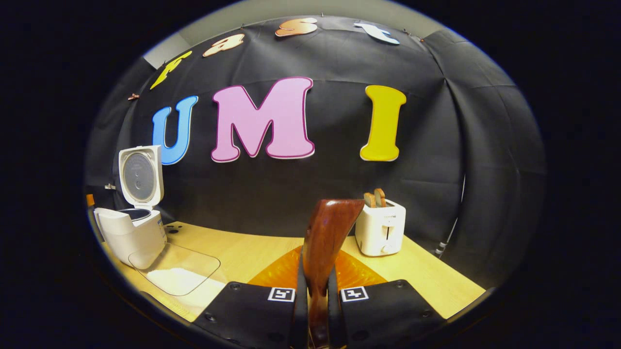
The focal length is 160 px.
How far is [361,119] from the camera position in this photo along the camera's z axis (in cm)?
46.0

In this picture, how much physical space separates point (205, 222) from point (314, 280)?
2.255 ft

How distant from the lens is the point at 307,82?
42.6cm

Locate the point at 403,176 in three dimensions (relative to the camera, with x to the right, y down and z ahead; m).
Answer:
(0.343, -0.011, 0.516)

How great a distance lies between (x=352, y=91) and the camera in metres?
0.434

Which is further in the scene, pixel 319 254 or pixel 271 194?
pixel 271 194

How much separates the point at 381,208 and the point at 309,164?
27.3cm

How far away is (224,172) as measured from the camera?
0.493 m

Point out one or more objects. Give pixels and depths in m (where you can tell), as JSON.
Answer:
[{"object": "cooker", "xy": [130, 232]}, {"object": "white toaster", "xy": [380, 228], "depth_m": 0.372}, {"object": "dark wooden spoon", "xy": [326, 238], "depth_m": 0.078}, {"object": "wooden table", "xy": [427, 276]}]

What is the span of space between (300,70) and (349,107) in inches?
9.29

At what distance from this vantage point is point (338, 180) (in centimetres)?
52.3

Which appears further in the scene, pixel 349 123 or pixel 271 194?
pixel 271 194

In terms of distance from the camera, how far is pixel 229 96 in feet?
1.375

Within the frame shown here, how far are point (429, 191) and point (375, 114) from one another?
397mm

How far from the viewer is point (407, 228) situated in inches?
21.02

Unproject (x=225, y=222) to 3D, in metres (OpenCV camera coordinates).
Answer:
(-0.364, 0.210, 0.560)

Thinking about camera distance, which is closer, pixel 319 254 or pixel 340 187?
pixel 319 254

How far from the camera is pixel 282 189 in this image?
524 millimetres
